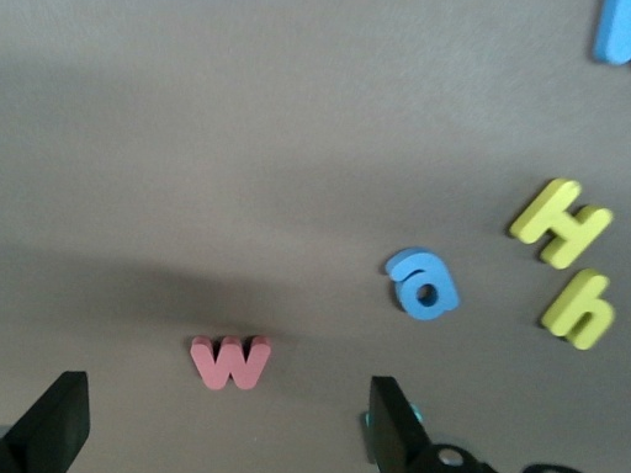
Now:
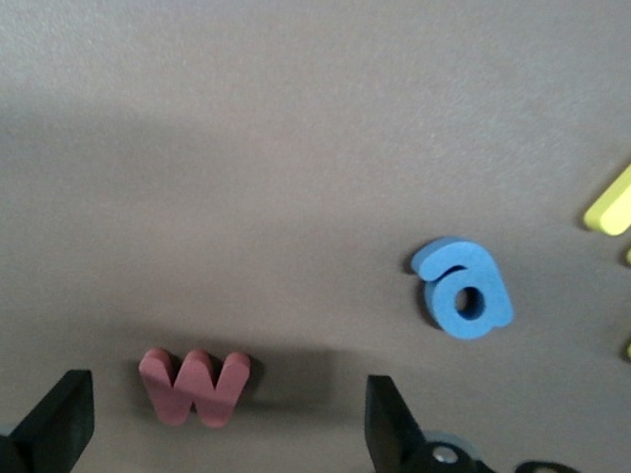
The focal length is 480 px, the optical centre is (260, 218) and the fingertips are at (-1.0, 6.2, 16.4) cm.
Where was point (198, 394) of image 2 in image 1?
[234, 367]
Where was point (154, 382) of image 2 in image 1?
[202, 361]
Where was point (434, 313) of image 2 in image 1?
[402, 303]
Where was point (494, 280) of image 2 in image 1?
[445, 278]
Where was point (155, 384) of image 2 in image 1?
[203, 362]
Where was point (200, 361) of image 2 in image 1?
[234, 344]
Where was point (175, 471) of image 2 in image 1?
[217, 420]
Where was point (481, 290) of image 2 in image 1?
[435, 285]
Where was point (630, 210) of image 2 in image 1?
[541, 225]
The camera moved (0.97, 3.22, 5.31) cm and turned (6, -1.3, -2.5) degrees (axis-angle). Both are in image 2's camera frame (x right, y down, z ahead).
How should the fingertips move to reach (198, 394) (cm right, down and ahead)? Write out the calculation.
Match in image 1: (234, 367)
Lens distortion: small
With the camera's turn undone = (234, 367) rotated by (-6, 1.3, 2.5) degrees = (236, 423)
Disparity in x = 236 - 198 = 38 px
Pixels from centre = 236 - 260 = -24 px
Depth = (focal length * move right - pixels from centre * move ahead) / disparity = (480 * 0.97 - (-24) * 5.31) / 38 = (465.6 - (-127.44)) / 38 = 593.04 / 38 = 15.6 cm
Right of the camera = (x - centre x) * depth / focal length = (198 - 260) * 15.6 / 480 = -2.0 cm
Down from the camera = (y - centre y) * depth / focal length = (394 - 218) * 15.6 / 480 = 5.7 cm
From the fingertips = (right, down, depth) - fingertips = (-2.0, 5.7, 15.6) - (-1.0, 6.2, 16.4) = (-1.0, -0.5, -0.8) cm
Would closing now pinch that exact spot? yes
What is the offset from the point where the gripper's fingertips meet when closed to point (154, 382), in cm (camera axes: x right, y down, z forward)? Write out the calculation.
Match in image 1: (202, 361)
Lens distortion: small
With the camera's turn undone = (202, 361) rotated by (-6, 1.3, 2.5) degrees = (204, 415)
Disparity in x = 204 - 154 = 50 px
Pixels from centre = 204 - 260 = -56 px
Depth = (focal length * move right - pixels from centre * move ahead) / disparity = (480 * 0.97 - (-56) * 5.31) / 50 = (465.6 - (-297.36)) / 50 = 762.96 / 50 = 15.3 cm
Right of the camera = (x - centre x) * depth / focal length = (154 - 260) * 15.3 / 480 = -3.4 cm
Down from the camera = (y - centre y) * depth / focal length = (382 - 218) * 15.3 / 480 = 5.2 cm
From the fingertips = (right, down, depth) - fingertips = (-3.4, 5.2, 15.3) - (-1.0, 6.2, 16.4) = (-2.4, -1.0, -1.1) cm
Would closing now pinch that exact spot? maybe
